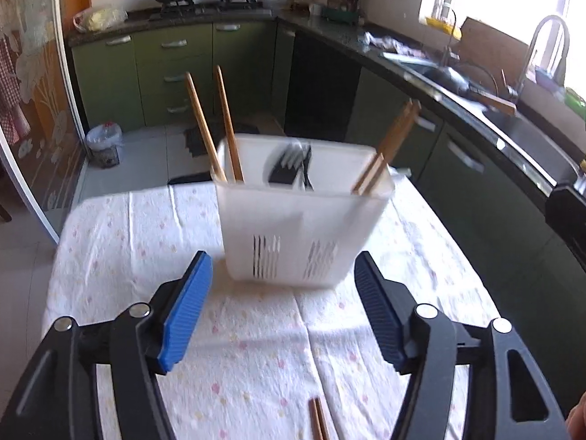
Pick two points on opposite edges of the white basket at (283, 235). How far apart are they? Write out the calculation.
Physical size ≈ 13.1 cm
Opposite edges: (218, 204), (377, 220)
Apparent size = √((377 − 218)² + (220 − 204)²) = 160 px
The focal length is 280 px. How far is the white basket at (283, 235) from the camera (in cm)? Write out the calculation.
Distance = focal length × physical size / apparent size = 280 × 13.1 / 160 = 22.9 cm
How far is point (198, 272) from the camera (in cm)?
10.1
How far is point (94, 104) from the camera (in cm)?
139.8
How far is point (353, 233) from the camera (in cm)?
23.5
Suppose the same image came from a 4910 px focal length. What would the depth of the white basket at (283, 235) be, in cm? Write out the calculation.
Distance = focal length × physical size / apparent size = 4910 × 13.1 / 160 = 402.0 cm
